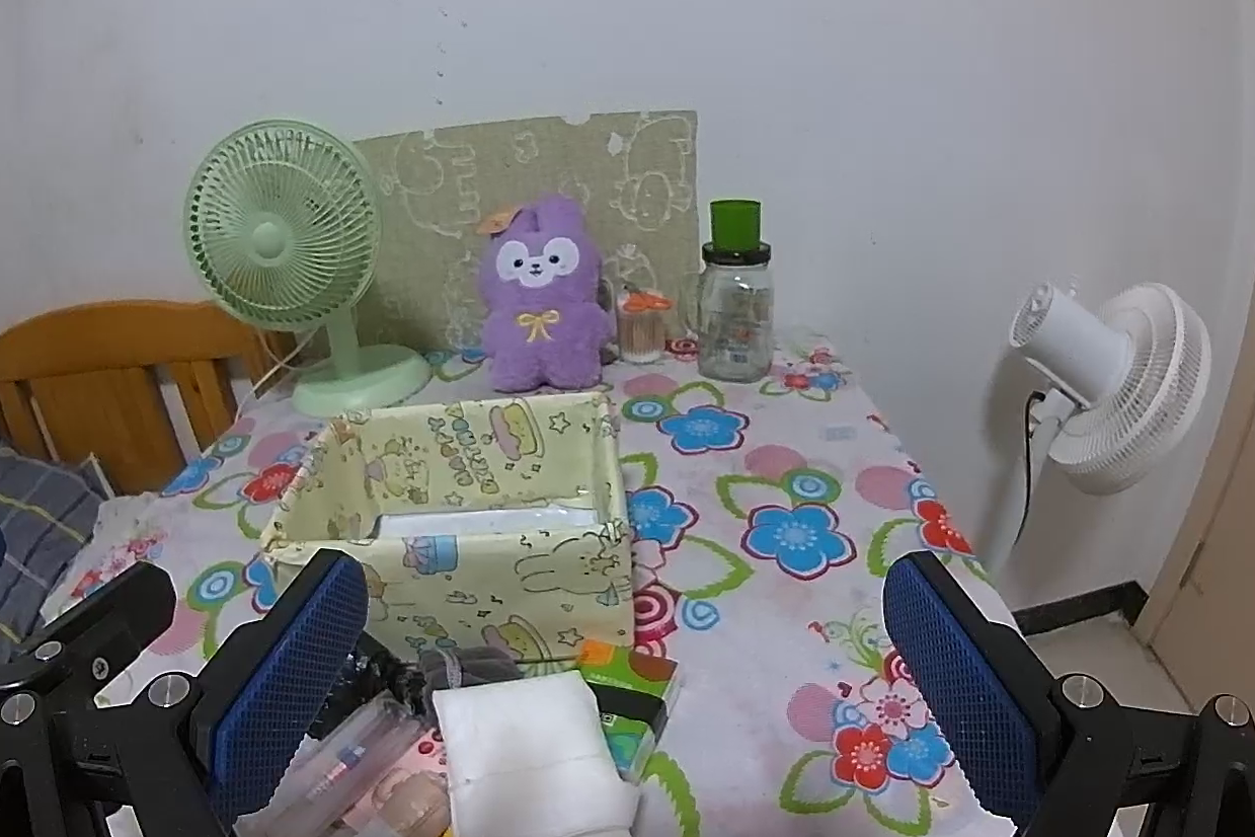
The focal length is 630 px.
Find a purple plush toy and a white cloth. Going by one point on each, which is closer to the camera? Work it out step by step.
Purple plush toy: at (547, 326), depth: about 64.7 cm
White cloth: at (536, 788), depth: about 20.8 cm
Depths: 20.8 < 64.7
Answer: white cloth
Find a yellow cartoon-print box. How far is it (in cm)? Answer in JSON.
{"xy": [496, 490], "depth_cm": 44.3}
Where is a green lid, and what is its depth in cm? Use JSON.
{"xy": [732, 221], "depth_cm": 60.1}
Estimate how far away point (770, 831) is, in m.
0.223
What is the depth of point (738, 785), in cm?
24.9
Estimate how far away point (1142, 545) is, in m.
0.975
